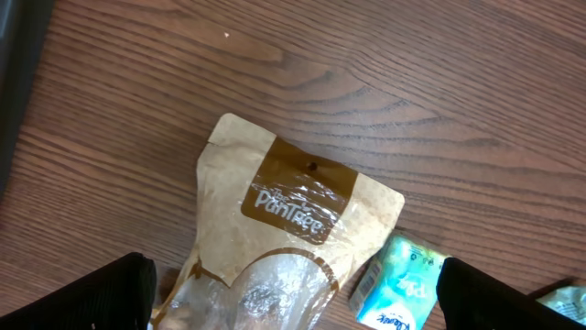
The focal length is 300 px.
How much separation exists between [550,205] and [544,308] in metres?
0.243

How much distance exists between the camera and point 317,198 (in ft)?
0.713

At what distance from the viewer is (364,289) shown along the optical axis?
0.235m

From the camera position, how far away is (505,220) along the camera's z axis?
24.6 centimetres

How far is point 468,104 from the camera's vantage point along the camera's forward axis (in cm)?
23.4

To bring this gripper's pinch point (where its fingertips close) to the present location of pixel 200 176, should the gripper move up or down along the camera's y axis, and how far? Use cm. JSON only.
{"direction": "up", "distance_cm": 2.6}

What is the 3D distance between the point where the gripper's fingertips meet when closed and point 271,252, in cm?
12.9

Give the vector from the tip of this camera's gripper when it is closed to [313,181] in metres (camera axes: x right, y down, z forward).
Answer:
(0.015, -0.023, 0.121)

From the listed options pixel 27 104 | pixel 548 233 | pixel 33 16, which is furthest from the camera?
pixel 548 233

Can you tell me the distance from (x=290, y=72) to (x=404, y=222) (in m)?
0.151

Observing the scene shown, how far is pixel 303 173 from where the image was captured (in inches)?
8.52

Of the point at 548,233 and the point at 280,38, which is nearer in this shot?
the point at 280,38

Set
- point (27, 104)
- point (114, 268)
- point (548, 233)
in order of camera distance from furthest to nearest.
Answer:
1. point (548, 233)
2. point (27, 104)
3. point (114, 268)

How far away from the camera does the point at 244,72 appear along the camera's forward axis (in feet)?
0.743

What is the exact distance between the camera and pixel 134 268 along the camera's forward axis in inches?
3.46

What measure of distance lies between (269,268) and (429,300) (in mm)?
125

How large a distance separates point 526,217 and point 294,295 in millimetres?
203

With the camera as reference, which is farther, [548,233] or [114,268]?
[548,233]

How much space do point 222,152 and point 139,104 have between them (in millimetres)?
78

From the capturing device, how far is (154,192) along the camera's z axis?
23.6 centimetres

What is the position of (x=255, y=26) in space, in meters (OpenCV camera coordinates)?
(-0.029, -0.105, 0.223)

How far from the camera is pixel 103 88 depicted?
22.5 centimetres

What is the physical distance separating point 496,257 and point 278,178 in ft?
0.653

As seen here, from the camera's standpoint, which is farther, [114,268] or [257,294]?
[257,294]

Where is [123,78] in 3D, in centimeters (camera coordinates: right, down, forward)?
(-13.0, -6.7, 22.5)

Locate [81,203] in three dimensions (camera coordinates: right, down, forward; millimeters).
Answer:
(-170, 30, 236)

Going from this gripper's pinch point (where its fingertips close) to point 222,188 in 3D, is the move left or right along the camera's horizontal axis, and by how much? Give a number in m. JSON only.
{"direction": "left", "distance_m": 0.049}
